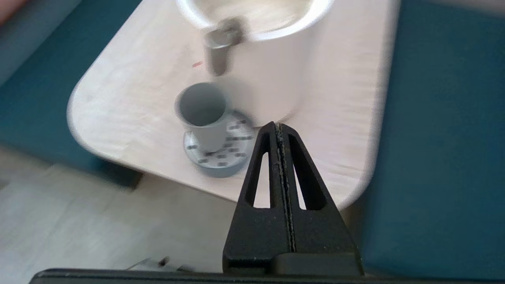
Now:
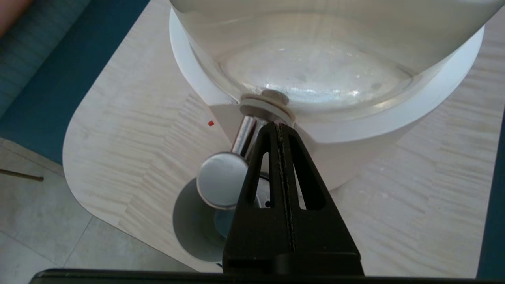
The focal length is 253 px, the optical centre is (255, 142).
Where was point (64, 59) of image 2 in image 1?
[45, 60]
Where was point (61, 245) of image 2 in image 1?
[25, 249]
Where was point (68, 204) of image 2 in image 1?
[34, 207]
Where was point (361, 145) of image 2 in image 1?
[279, 46]
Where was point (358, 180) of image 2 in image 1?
[297, 119]
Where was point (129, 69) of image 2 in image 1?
[126, 52]
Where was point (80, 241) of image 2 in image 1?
[47, 242]
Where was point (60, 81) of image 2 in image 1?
[42, 78]
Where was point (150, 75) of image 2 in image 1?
[143, 56]
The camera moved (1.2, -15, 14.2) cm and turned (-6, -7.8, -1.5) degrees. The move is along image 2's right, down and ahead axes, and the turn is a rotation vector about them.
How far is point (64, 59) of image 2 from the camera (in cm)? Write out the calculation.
In image 1: (45, 60)
Lens distortion: small
Without the rotation = (45, 60) rotated by (6, 7.8, 1.5) degrees = (93, 34)
Disparity in x = 93 − 64 = 29 px
Pixels from centre = 93 − 255 = -162 px
Depth = (focal length × move right − pixels from centre × move ahead) / disparity = (253 × 1.2 − (-162) × 14.2) / 29 = (303.6 − (-2300.4)) / 29 = 2604 / 29 = 89.8 cm
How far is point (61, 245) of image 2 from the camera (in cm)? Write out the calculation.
In image 1: (25, 249)
Lens distortion: too large to triangulate
Estimated depth ≈ 114.5 cm
